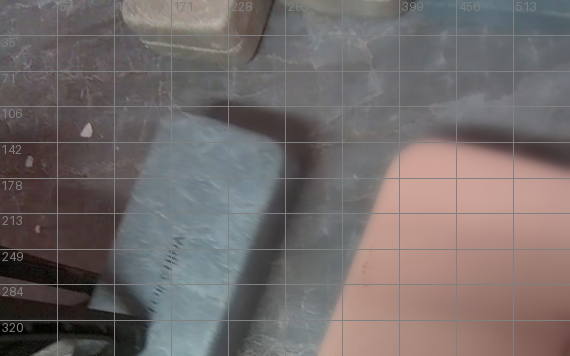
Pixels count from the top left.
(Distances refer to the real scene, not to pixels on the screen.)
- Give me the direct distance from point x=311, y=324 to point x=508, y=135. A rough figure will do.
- approximately 4 inches
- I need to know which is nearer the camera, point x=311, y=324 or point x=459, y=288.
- point x=459, y=288
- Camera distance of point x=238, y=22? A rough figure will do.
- approximately 9 inches
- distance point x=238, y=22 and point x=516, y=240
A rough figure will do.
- approximately 6 inches
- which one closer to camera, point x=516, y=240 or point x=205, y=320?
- point x=516, y=240
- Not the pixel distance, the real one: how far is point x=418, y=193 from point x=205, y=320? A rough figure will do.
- approximately 4 inches
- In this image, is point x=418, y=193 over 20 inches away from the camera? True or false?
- false
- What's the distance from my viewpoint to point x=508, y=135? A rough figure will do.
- approximately 8 inches
